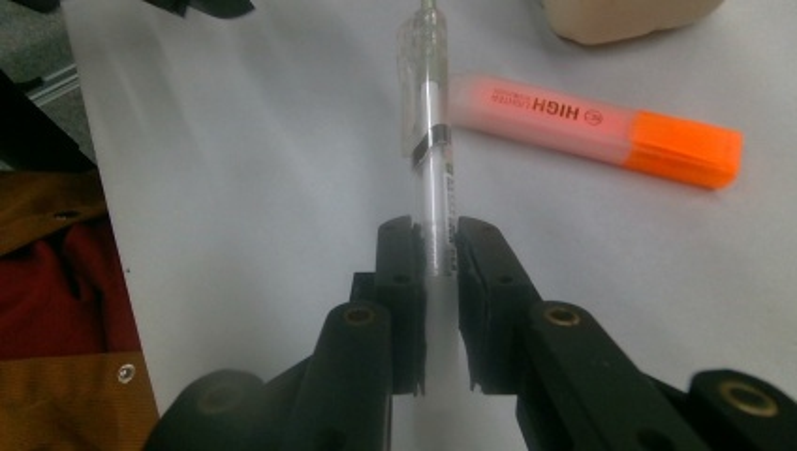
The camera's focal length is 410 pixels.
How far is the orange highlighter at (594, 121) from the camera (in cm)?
16.8
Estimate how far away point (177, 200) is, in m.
0.19
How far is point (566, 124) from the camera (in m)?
0.17
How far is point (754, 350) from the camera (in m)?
0.15
